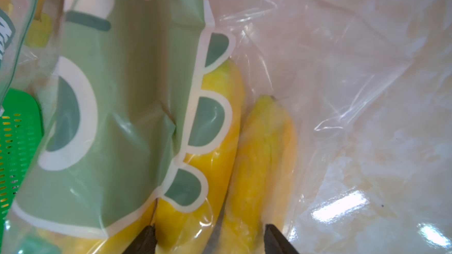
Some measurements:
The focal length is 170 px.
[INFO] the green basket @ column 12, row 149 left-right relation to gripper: left
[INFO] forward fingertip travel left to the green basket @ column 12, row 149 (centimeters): 13.5
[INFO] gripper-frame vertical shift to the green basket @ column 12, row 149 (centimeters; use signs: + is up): -2.7
